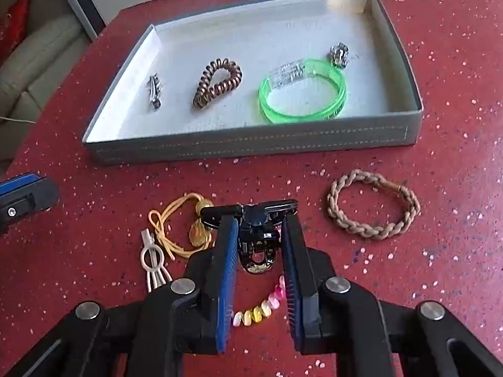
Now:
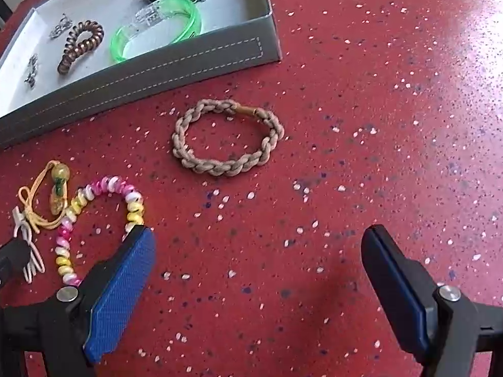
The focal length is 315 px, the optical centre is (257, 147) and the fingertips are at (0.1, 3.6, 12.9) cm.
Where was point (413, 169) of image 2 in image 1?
out of view
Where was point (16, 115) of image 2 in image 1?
[150, 140]
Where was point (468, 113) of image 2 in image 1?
out of view
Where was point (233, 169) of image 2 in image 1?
[381, 234]
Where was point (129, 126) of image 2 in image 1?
[279, 177]
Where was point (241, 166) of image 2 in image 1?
[387, 232]
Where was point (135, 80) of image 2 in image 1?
[294, 139]
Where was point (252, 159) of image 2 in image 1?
[395, 228]
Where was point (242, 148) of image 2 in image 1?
[385, 216]
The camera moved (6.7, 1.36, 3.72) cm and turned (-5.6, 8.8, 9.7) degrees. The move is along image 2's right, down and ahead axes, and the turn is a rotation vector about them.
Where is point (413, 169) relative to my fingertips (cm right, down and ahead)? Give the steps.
In image 1: out of view, so can't triangulate
Estimated depth ≈ 14.1 cm
Right of the camera ≈ 7.7 cm
Down from the camera ≈ 1.1 cm
Offset = (right, down, depth) − fingertips = (7.7, 1.1, 14.1) − (0.1, 3.6, 12.9) = (7.6, -2.5, 1.2) cm
Between the fingers? no
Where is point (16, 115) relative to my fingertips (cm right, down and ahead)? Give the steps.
In image 1: (150, 140)
Lens distortion: too large to triangulate
Estimated depth ≈ 19.1 cm
Right of the camera ≈ -18.8 cm
Down from the camera ≈ -2.5 cm
Offset = (right, down, depth) − fingertips = (-18.8, -2.5, 19.1) − (0.1, 3.6, 12.9) = (-18.9, -6.1, 6.2) cm
Between the fingers? no
